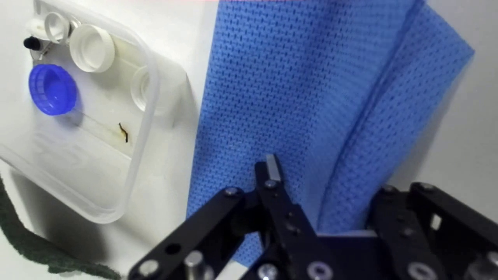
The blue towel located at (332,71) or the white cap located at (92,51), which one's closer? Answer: The blue towel.
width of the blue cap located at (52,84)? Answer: About 3.8 cm, judging by the image.
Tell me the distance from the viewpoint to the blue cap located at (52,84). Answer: About 22.7 cm.
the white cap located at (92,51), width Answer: Around 3.3 cm, I'd say.
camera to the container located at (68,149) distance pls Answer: Roughly 25.0 cm from the viewpoint.
